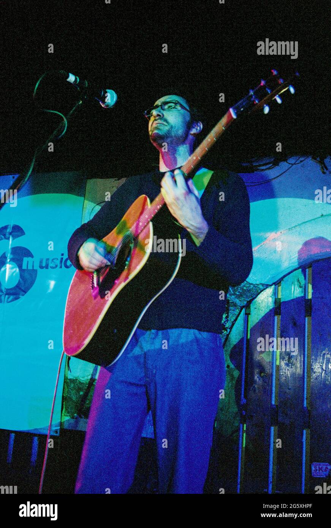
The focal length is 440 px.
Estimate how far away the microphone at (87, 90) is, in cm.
211.9
